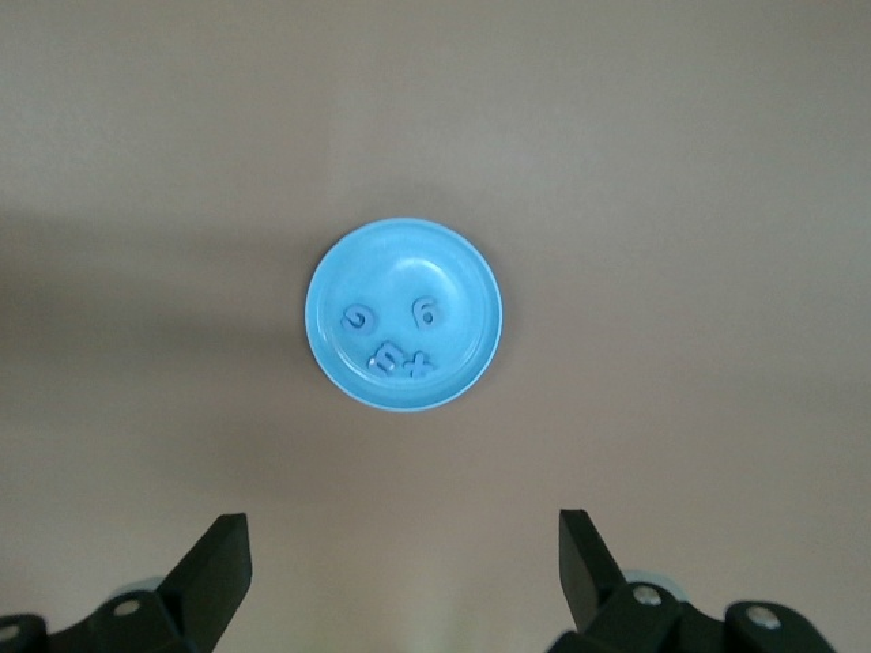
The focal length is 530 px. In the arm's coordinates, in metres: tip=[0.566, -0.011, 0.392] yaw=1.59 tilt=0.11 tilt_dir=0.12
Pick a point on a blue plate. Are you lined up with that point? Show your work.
Blue plate: pixel (403, 302)
Spot straight below the gripper: (419, 303)
Offset right in the picture ≈ -0.017 m
Offset up in the picture ≈ 0.000 m
Picture right, in the arm's axes = (cos(yaw), sin(yaw)) = (cos(1.59), sin(1.59)) = (-0.019, 1.000)
Picture up, in the arm's axes = (-sin(yaw), cos(yaw)) = (-1.000, -0.019)
Move = offset right × picture right + offset up × picture up = -0.017 × (-0.019, 1.000) + 0.000 × (-1.000, -0.019) = (0.000, -0.017) m
New position = tip + move = (0.566, -0.011) + (0.000, -0.017) = (0.566, -0.028) m
Length of the move = √(0.000² + (-0.017)²) = 0.017 m
Lined up (within 0.02 m)? 0.017 < 0.02, so yes
